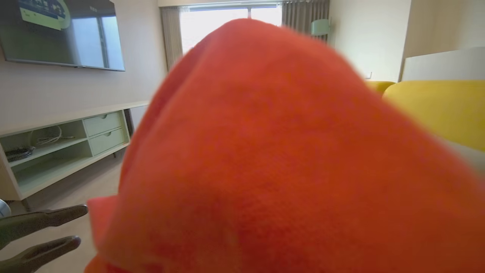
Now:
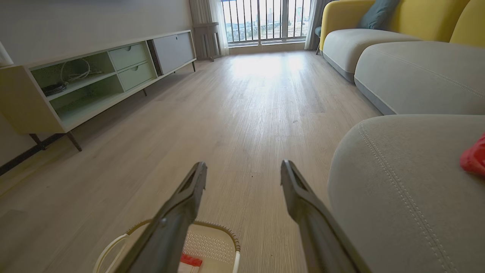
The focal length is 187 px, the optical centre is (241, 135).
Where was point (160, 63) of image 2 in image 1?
[134, 129]
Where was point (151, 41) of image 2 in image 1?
[128, 110]
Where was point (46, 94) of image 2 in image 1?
[9, 160]
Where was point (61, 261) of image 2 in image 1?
out of view
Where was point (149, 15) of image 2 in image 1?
[130, 85]
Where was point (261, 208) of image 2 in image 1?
out of view
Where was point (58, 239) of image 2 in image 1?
out of view
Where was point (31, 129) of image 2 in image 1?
out of view
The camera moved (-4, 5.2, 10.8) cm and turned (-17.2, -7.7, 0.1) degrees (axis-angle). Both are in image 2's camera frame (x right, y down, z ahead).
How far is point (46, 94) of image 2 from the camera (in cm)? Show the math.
In image 1: (9, 160)
Lens distortion: too large to triangulate
Depth by eye ≈ 97.2 cm
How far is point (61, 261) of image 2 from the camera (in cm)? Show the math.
In image 1: out of view, so can't triangulate
Depth by eye ≈ 56.7 cm
